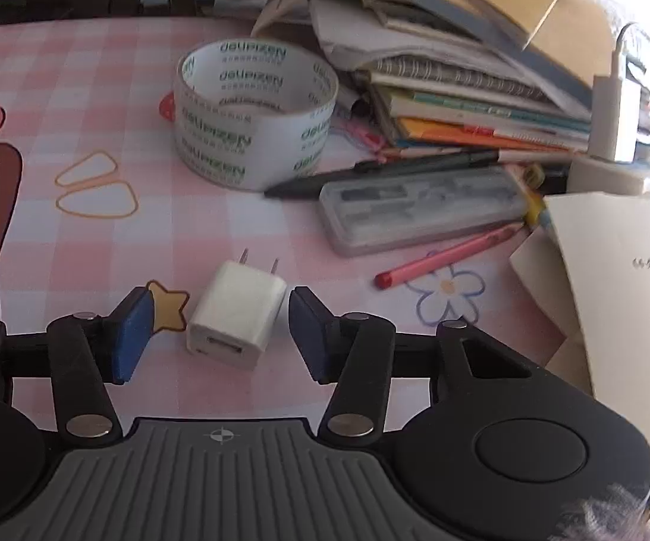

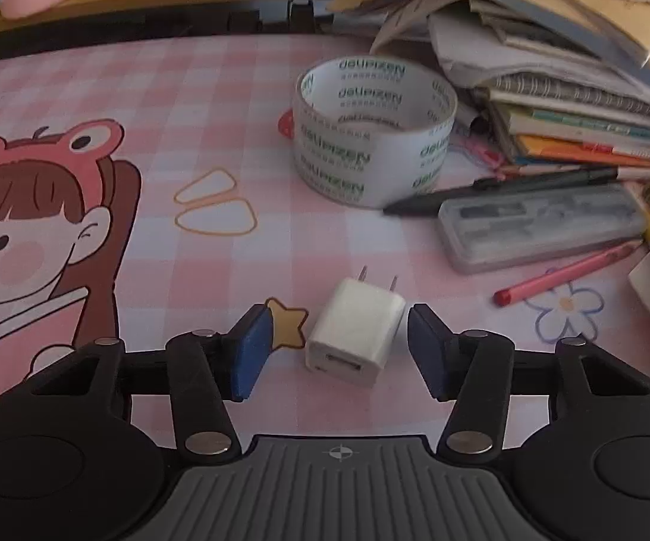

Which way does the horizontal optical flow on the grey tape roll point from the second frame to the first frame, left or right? Left.
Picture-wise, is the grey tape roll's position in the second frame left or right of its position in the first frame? Right.
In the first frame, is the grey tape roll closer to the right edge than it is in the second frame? No.
